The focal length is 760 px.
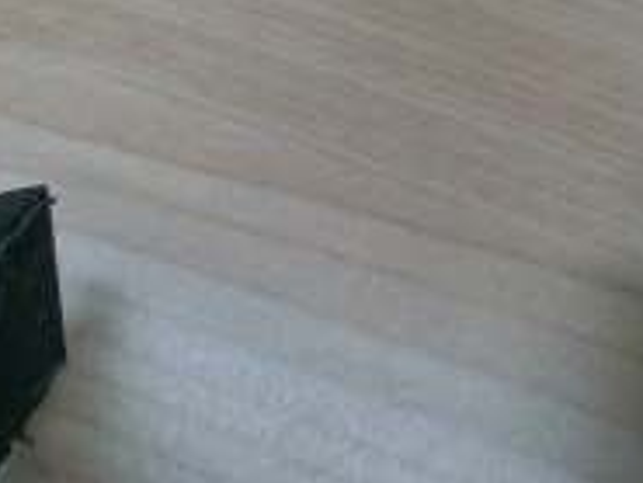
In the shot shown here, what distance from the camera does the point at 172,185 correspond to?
111 mm

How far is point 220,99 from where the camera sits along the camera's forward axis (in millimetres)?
117

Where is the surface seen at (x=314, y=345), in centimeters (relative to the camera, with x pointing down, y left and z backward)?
(1.4, 0.1, -10.2)

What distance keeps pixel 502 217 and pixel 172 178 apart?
0.159ft

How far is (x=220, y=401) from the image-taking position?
98mm

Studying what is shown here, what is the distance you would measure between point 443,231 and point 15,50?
0.075 m

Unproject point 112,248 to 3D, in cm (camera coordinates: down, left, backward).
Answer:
(0.1, 3.0, -10.7)

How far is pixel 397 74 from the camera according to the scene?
0.394ft

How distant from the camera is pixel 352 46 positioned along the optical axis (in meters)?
0.122

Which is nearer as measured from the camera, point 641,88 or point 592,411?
point 592,411

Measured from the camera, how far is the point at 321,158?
0.372 ft

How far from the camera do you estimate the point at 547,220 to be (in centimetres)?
11.0

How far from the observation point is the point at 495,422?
9.8cm

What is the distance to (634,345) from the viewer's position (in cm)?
10.3

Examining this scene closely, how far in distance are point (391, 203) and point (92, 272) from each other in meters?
0.044

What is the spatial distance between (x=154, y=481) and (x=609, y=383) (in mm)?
59

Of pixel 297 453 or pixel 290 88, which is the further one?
pixel 290 88

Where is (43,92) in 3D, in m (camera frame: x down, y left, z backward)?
(-0.024, 0.044, -0.117)

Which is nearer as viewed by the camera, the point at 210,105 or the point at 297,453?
the point at 297,453

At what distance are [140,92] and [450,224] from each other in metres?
0.052

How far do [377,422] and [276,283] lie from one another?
0.075ft
